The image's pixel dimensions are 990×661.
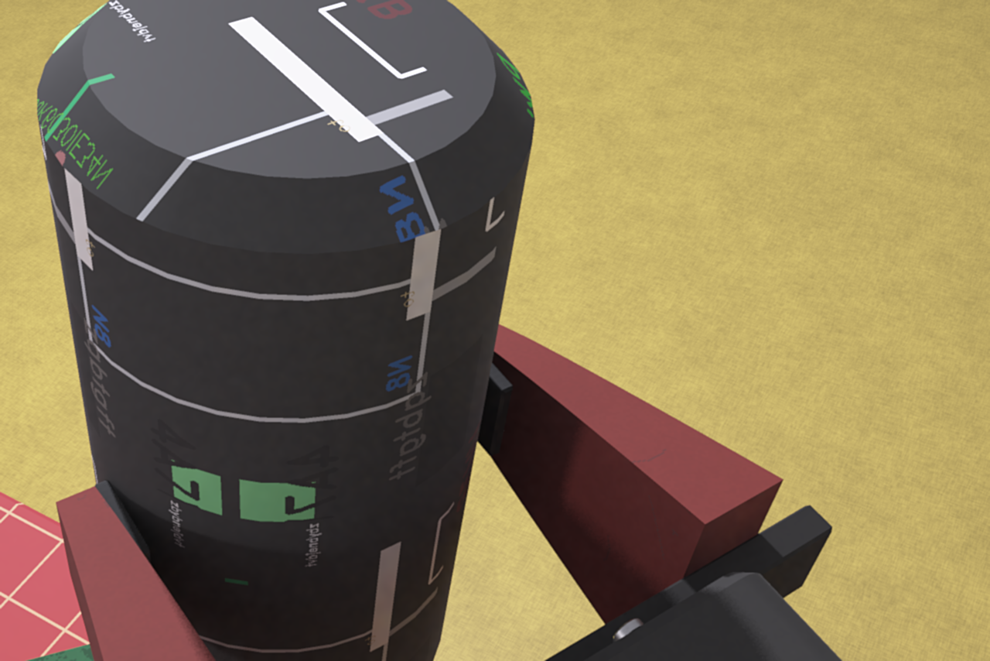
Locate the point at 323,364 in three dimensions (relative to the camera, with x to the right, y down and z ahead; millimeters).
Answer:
(-21, 4, 151)

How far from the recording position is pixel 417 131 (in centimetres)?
14.6

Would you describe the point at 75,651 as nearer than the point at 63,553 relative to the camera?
Yes

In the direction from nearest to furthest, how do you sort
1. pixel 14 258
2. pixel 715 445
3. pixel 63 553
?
pixel 715 445, pixel 63 553, pixel 14 258

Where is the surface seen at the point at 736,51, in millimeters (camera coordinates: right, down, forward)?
(446, -515, 2249)

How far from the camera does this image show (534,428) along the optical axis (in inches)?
8.15

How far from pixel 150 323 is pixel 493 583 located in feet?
4.543

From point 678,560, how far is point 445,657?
1298 mm

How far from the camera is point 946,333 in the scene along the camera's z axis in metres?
1.740

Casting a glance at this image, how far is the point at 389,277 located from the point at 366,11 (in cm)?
4.2

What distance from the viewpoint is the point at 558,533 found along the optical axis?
0.213m

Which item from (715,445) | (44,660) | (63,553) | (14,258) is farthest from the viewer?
(14,258)

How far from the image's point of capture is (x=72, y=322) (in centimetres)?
17.0

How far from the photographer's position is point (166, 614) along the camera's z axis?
16.0 cm

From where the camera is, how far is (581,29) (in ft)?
7.632

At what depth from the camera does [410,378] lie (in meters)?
0.160

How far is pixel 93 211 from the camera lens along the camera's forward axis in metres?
0.142

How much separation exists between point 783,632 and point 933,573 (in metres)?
1.417

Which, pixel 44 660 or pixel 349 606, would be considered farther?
pixel 44 660

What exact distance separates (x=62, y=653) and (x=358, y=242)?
0.279 m

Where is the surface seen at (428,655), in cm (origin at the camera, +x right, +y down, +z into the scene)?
(-1.3, 6.2, 23.1)

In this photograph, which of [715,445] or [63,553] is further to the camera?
[63,553]

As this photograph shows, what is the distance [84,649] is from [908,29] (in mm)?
2200
